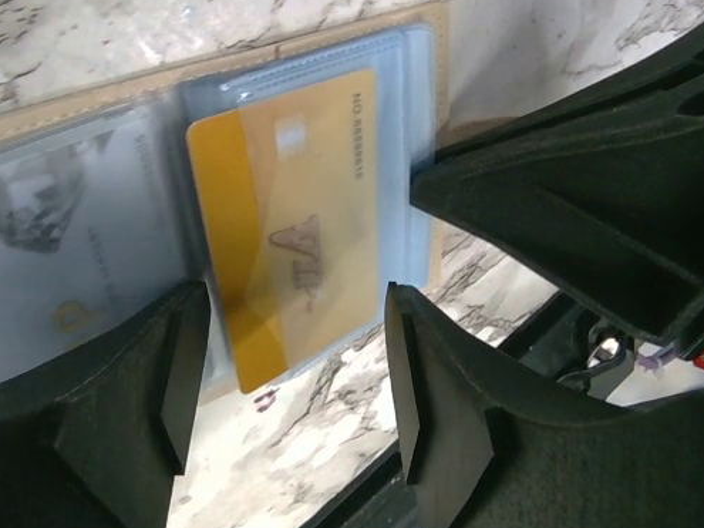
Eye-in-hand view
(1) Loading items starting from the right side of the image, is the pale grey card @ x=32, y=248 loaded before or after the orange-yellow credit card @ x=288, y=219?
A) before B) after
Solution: B)
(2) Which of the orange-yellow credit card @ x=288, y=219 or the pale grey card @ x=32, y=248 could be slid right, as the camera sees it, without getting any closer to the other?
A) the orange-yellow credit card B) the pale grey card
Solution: A)
